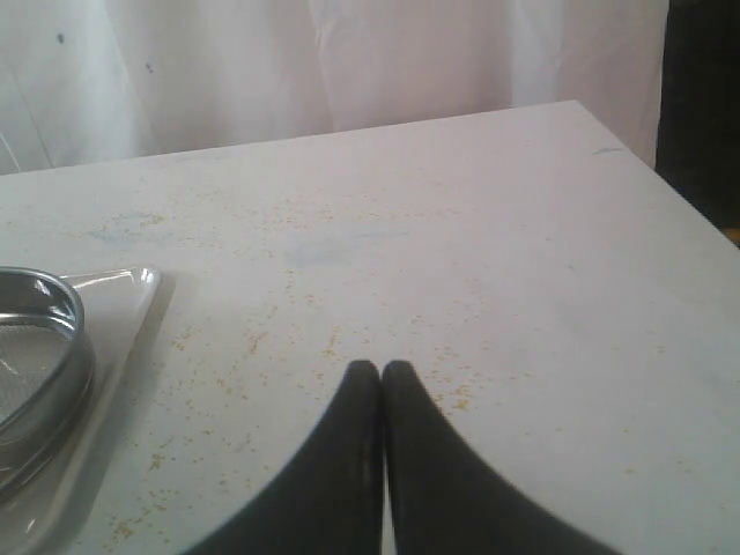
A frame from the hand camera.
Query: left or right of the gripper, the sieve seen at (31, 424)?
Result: From what I can see, left.
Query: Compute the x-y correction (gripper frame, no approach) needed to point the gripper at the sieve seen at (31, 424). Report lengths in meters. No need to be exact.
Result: Move 0.17 meters to the left and 0.10 meters down.
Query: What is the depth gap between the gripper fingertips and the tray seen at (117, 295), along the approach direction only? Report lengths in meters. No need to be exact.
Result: 0.31 meters more.
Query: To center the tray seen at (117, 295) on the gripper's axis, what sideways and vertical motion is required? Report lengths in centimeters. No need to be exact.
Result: The sideways and vertical offset from the gripper's axis to the tray seen at (117, 295) is 20 centimeters to the left and 11 centimeters down.
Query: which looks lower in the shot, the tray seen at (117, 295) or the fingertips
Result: In the shot, the fingertips appear lower than the tray seen at (117, 295).
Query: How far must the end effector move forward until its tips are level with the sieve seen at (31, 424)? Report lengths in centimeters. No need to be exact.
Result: Approximately 14 centimeters.
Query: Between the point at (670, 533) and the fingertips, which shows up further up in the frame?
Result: The fingertips are further up in the frame.
